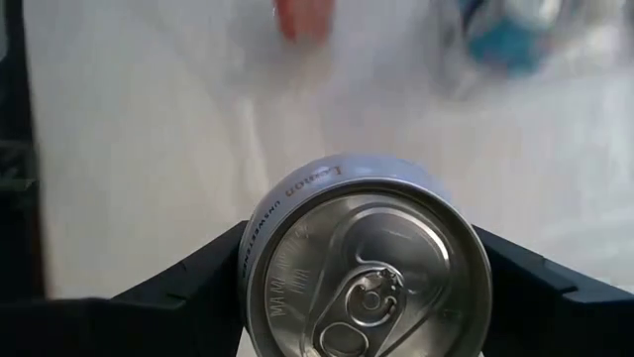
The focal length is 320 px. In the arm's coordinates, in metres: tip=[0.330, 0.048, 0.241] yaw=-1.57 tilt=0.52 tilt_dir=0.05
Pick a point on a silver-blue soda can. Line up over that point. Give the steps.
Silver-blue soda can: at (367, 268)
Where the gripper would land: (352, 234)
Gap right in the picture: about 0.001 m
Gap up in the picture: about -0.007 m
Picture right, in the arm's axes = (cos(yaw), sin(yaw)) = (cos(-1.57), sin(-1.57)) = (0.001, -1.000)
Picture up, in the arm's axes = (-sin(yaw), cos(yaw)) = (1.000, 0.001)
Move = gap right * picture right + gap up * picture up = 0.001 * (0.001, -1.000) + (-0.007) * (1.000, 0.001) = (-0.007, -0.001) m
Goal = tip + move = (0.330, 0.048) + (-0.007, -0.001) = (0.323, 0.047) m
Distance to move = sqrt((-0.007)^2 + (-0.001)^2) = 0.007 m
Lined up before the move (within 0.02 m)? 0.007 < 0.02, so yes
